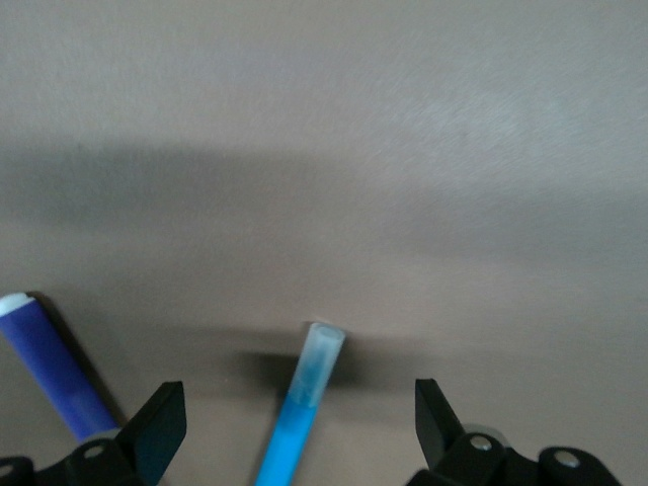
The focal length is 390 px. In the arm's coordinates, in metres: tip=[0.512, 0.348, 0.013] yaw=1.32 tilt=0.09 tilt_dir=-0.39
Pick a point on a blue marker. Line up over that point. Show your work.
Blue marker: at (300, 406)
Going straight down, the gripper lands at: (301, 379)
Offset right in the picture ≈ -0.001 m
Offset up in the picture ≈ -0.013 m
Picture right, in the arm's axes = (cos(yaw), sin(yaw)) = (cos(1.32), sin(1.32)) = (0.248, 0.969)
Picture up, in the arm's axes = (-sin(yaw), cos(yaw)) = (-0.969, 0.248)
Move = offset right · picture right + offset up · picture up = -0.001 · (0.248, 0.969) + (-0.013) · (-0.969, 0.248) = (0.012, -0.004) m
Goal = tip + move = (0.512, 0.348) + (0.012, -0.004) = (0.524, 0.344) m
Distance to move = √(0.012² + (-0.004)²) = 0.013 m
Lined up already (within 0.02 m)? 0.013 < 0.02, so yes
